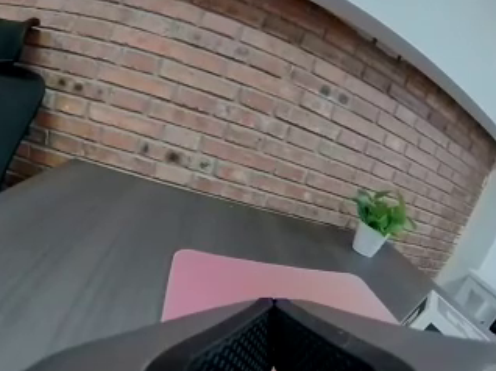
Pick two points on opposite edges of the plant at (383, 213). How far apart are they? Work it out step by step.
Actual span ≈ 14.6 cm
Opposite edges: (374, 192), (392, 234)
Span in the image = √((392 - 374)² + (234 - 192)²) = 46 px
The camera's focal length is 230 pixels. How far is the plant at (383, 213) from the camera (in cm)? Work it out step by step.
Depth = focal length × actual span / span in the image = 230 × 14.6 / 46 = 73.0 cm
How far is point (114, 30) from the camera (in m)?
0.533
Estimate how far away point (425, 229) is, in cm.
104.2
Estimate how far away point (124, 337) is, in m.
0.066
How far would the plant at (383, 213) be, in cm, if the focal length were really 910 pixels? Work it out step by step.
Depth = focal length × actual span / span in the image = 910 × 14.6 / 46 = 288.8 cm
